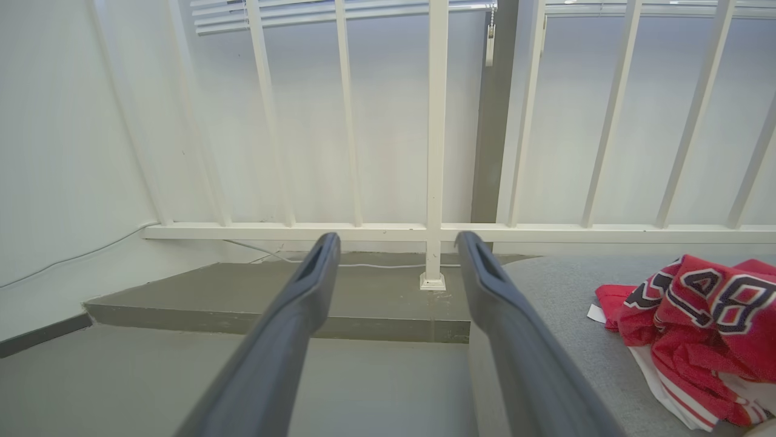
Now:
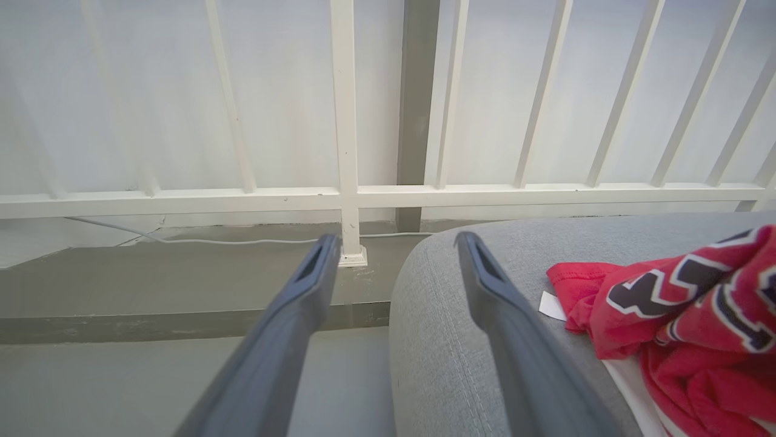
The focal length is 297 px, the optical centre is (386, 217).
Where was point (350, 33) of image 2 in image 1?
[441, 111]
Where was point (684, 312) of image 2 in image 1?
[660, 304]
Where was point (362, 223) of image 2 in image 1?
[443, 254]
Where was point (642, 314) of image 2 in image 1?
[639, 307]
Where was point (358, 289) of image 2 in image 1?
[439, 309]
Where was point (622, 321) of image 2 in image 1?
[629, 313]
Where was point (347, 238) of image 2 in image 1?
[429, 267]
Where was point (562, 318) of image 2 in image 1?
[604, 321]
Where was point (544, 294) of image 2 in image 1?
[592, 306]
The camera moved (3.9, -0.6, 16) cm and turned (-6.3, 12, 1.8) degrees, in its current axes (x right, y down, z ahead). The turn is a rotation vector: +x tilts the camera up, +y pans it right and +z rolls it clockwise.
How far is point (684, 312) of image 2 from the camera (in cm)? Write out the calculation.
Same point in image 1: (660, 304)
Lens distortion: too large to triangulate
Depth by eye: about 13.1 cm
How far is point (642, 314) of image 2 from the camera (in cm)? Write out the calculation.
Same point in image 1: (639, 307)
Lens distortion: too large to triangulate
Depth by eye: about 14.7 cm
